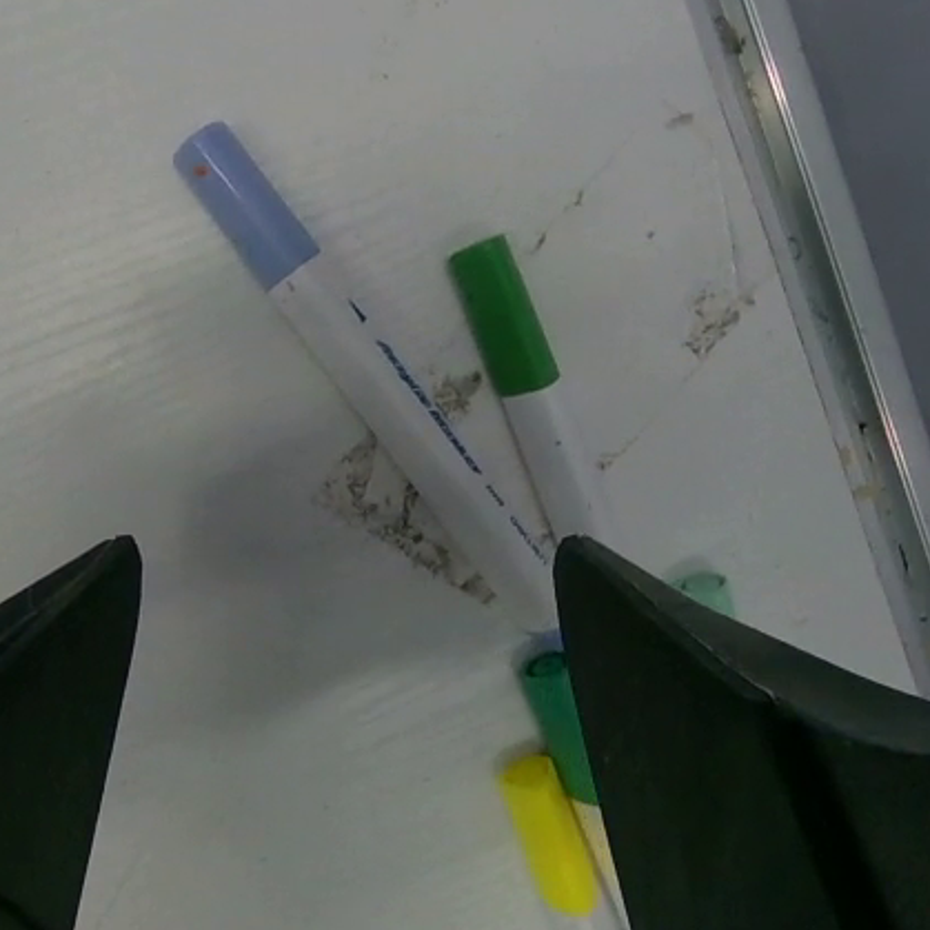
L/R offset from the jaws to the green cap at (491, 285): right by 27 mm
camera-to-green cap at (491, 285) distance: 164 mm
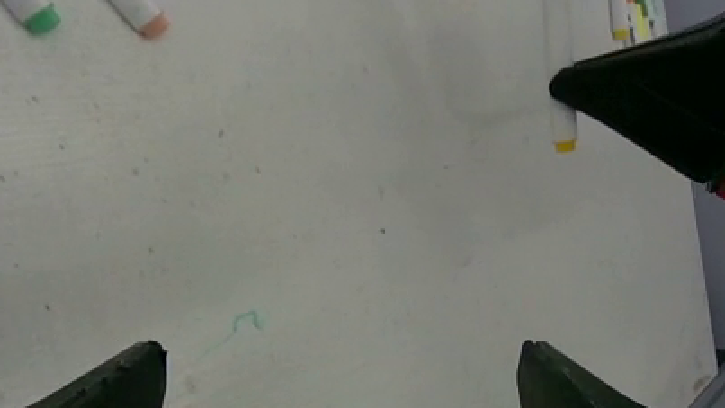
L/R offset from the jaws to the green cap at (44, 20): left by 111 mm
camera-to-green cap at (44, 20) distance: 243 mm
